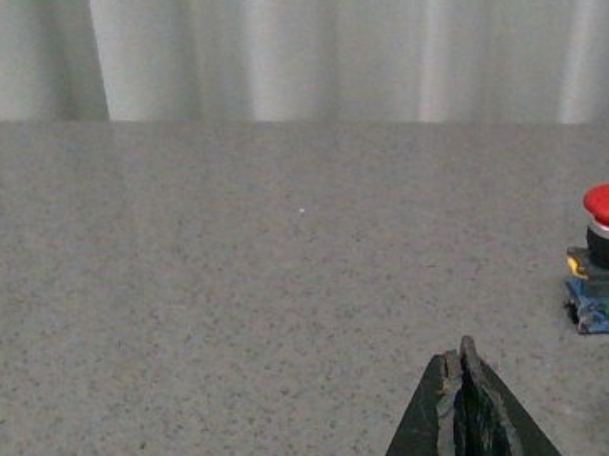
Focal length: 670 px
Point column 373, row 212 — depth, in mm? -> about 489 mm
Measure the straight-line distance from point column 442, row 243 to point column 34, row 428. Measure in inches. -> about 10.3 in
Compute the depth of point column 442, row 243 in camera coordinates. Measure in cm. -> about 44.2 cm
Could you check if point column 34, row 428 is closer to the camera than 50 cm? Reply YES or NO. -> YES
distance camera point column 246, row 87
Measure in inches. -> about 26.5 in
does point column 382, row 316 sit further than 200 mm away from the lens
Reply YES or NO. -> YES
